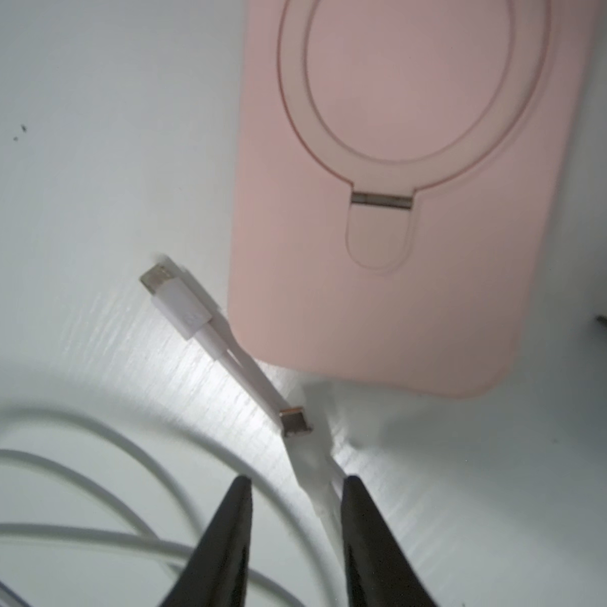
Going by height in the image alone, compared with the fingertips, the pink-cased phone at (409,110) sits higher.
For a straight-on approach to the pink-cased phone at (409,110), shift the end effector 2.6 centimeters to the right and 8.9 centimeters up.
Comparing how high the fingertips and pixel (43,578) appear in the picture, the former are higher.
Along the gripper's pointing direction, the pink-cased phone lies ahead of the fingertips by 2.7 centimeters.
